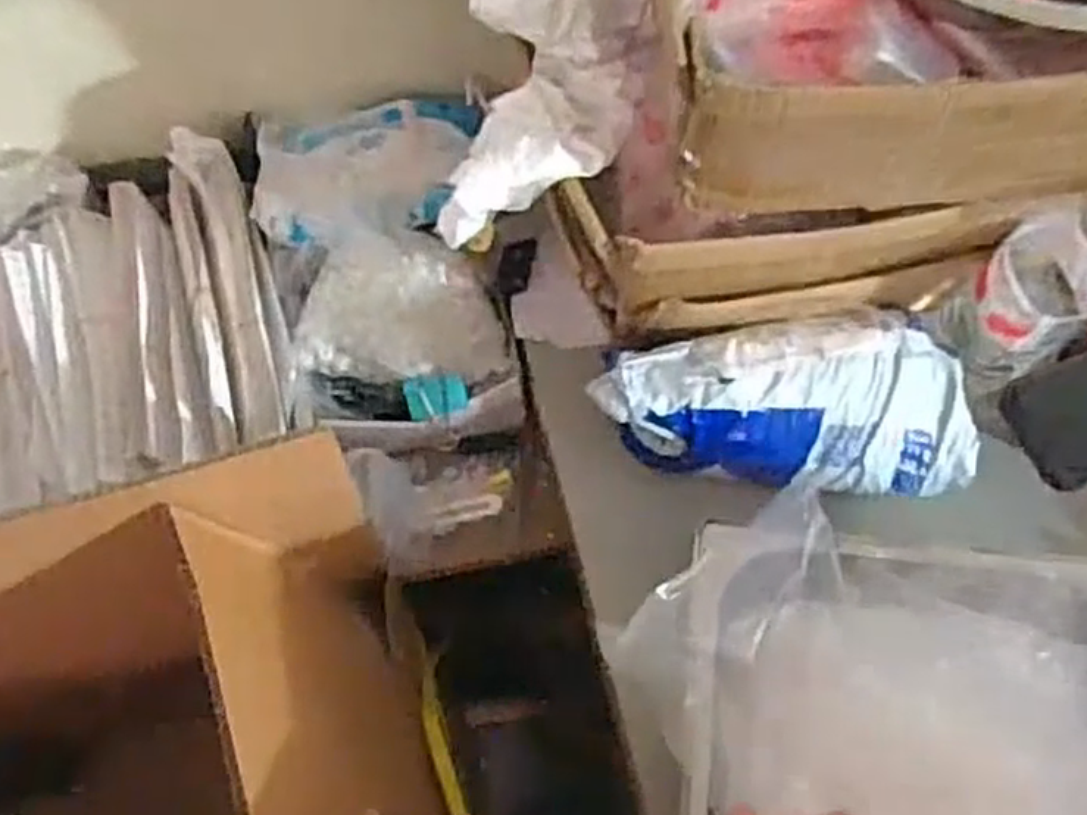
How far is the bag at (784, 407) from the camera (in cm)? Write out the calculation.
Edge pixels: (589, 394), (971, 409)
Real size ≈ 24.7 cm
Size in pixels = √((971 - 589)² + (409 - 394)²) = 382 px
Focal length ≈ 1040 px
Distance from the camera = focal length × real size / size in pixels = 1040 × 24.7 / 382 = 67.2 cm
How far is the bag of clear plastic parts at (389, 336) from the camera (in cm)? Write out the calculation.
Edge pixels: (293, 338), (508, 338)
Real size ≈ 15.2 cm
Size in pixels = 508 - 293 = 215 px
Distance from the camera = focal length × real size / size in pixels = 1040 × 15.2 / 215 = 73.5 cm
